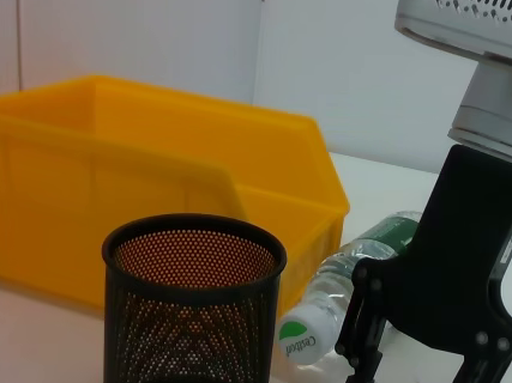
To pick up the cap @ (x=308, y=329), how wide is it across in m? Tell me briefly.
0.036 m, roughly.

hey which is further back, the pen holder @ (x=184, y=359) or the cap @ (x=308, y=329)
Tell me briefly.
The cap is further.

